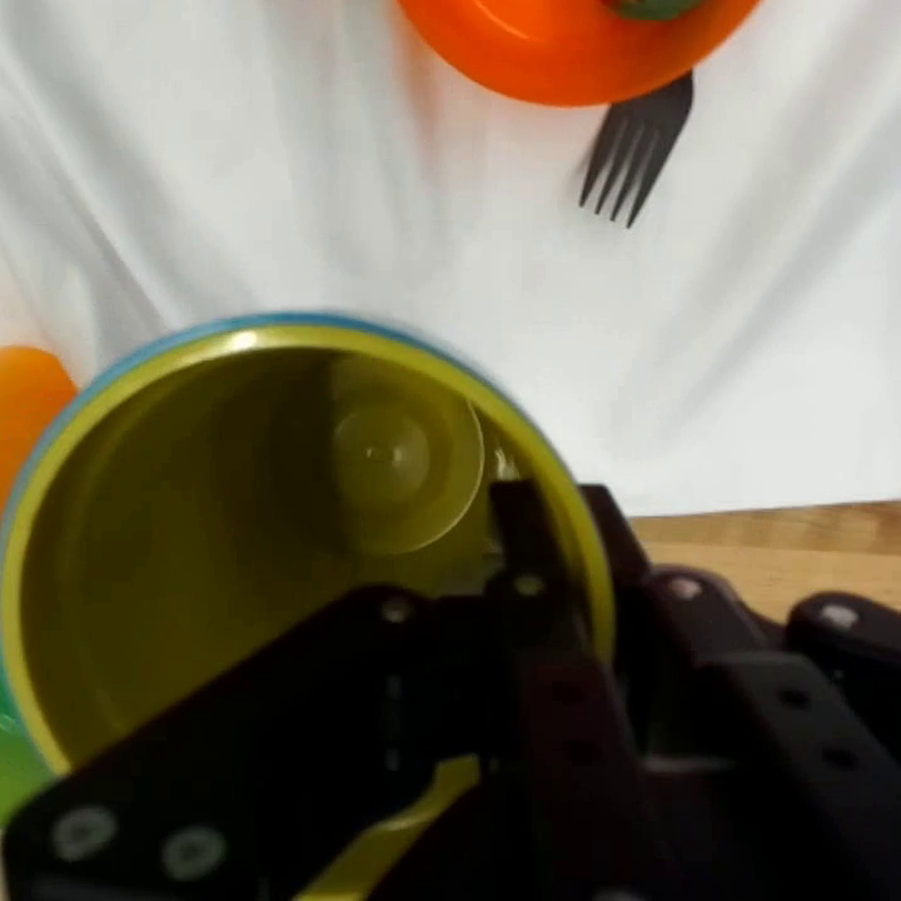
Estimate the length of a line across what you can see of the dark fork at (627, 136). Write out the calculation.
Actual size ≈ 2.6 cm
Edges: (601, 124), (668, 157)
Size in the image = sqrt((668 - 601)^2 + (157 - 124)^2) = 75 px
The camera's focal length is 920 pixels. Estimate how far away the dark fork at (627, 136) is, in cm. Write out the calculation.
Depth = focal length * actual size / size in the image = 920 * 2.6 / 75 = 31.9 cm
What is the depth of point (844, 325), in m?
0.336
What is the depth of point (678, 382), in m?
0.349
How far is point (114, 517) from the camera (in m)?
0.174
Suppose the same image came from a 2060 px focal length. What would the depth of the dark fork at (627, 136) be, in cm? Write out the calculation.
Depth = focal length * actual size / size in the image = 2060 * 2.6 / 75 = 71.4 cm
